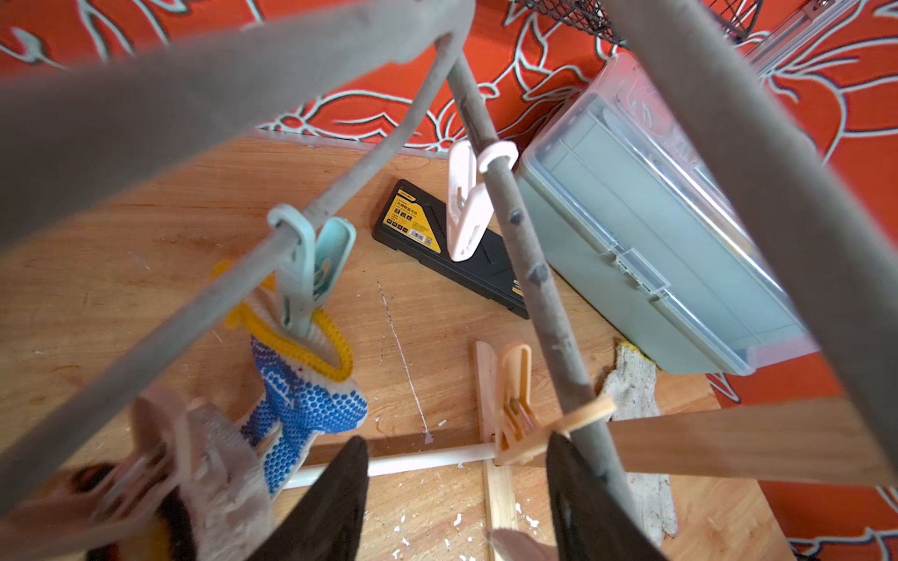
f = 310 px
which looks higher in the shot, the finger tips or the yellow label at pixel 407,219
The yellow label at pixel 407,219 is higher in the shot.
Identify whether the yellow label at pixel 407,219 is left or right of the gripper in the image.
Horizontally, the yellow label at pixel 407,219 is offset from the gripper to the left.
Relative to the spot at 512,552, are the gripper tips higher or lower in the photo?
In the photo, the gripper tips appear higher than the spot at 512,552.
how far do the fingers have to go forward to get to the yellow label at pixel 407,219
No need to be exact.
Looking down the gripper's axis, the fingertips are behind the yellow label at pixel 407,219 by 32 cm.
